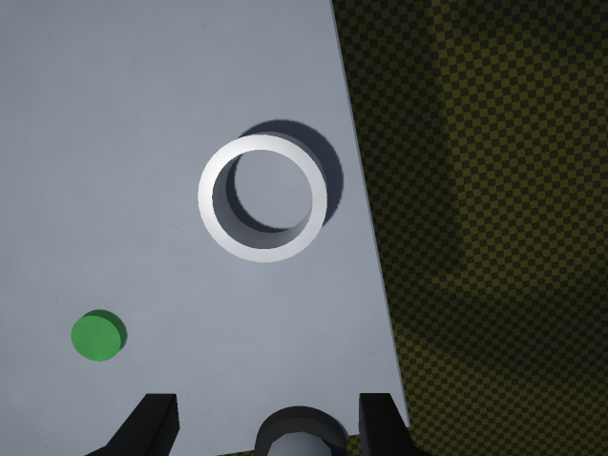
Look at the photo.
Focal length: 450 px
Given the cap at pixel (98,335) and the spot at (498,30), the farther one from the lens is the spot at (498,30).
Relative to the camera, the spot at (179,342) sits at a depth of 423 mm.
In this image, the spot at (446,86) is behind the spot at (326,412) by roughly 701 mm.
The vector from the cap at pixel (98,335) to the spot at (326,412) has a length of 226 mm.
The estimated depth of the spot at (192,153) from the camera is 378 mm.
The distance separating the spot at (446,86) and the spot at (498,30) is roughly 176 mm.
The spot at (175,293) appears at a camera distance of 411 mm.
The camera sees the spot at (198,73) at a depth of 361 mm.
